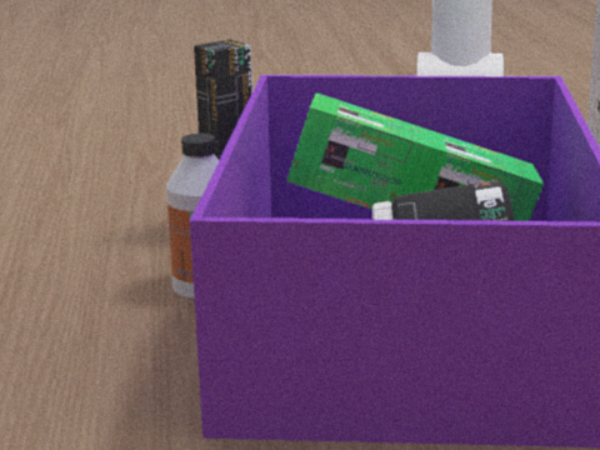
Query: i need the depth for the box located at (396, 159)
Answer in a sentence.
Result: It's roughly 935 millimeters from the lens.
Query: What depth would a depth sensor at the camera report for pixel (288, 98)? Answer in a sentence.
Result: I'd say 1119 millimeters.
Query: So which is further, pixel (339, 345) or pixel (144, 321)? Tell me briefly.
Result: Pixel (144, 321).
Query: Pixel (469, 69) — depth? Tell me briefly.
Result: Maybe 1145 millimeters.
Query: Estimate depth: pixel (210, 346). Answer in a sentence.
Result: It's about 784 millimeters away.
